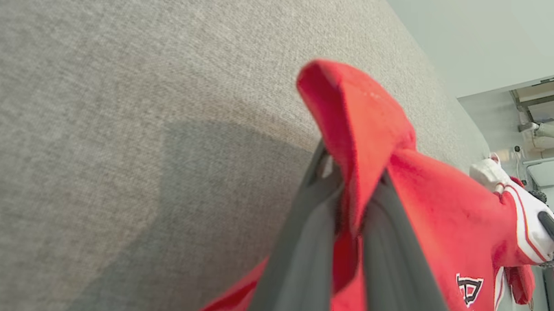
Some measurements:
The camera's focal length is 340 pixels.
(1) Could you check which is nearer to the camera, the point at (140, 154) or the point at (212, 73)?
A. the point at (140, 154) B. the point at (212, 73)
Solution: A
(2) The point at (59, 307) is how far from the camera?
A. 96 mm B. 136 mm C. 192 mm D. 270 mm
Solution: A
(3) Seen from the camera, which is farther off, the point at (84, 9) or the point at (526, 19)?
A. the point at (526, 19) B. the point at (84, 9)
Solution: A
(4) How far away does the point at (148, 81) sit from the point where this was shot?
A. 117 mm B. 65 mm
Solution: A
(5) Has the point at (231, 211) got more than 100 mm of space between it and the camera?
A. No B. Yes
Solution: B
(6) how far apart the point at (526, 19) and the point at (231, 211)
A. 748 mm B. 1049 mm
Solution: A
